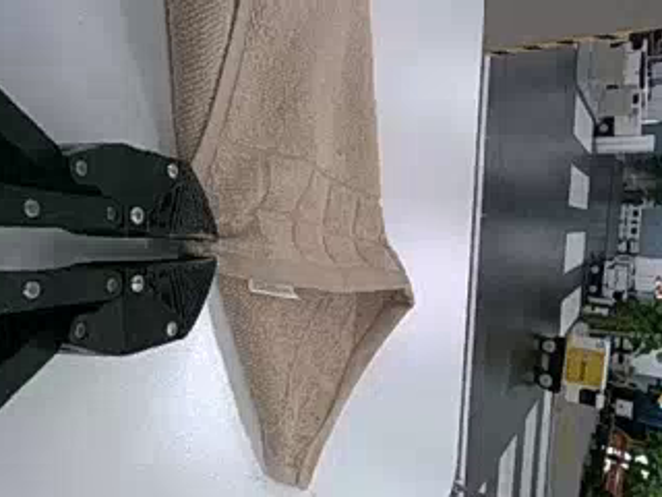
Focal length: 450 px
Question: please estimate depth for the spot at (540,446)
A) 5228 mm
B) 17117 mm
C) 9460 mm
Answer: A) 5228 mm

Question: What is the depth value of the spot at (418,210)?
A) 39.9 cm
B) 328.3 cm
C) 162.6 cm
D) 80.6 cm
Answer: A) 39.9 cm

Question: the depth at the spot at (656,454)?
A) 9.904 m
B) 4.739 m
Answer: A) 9.904 m

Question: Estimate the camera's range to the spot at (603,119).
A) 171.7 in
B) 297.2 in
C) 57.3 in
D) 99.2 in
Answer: B) 297.2 in

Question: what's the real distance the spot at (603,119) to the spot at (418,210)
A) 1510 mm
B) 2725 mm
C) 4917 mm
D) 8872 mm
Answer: D) 8872 mm

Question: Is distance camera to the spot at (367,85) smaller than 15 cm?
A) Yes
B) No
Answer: B) No

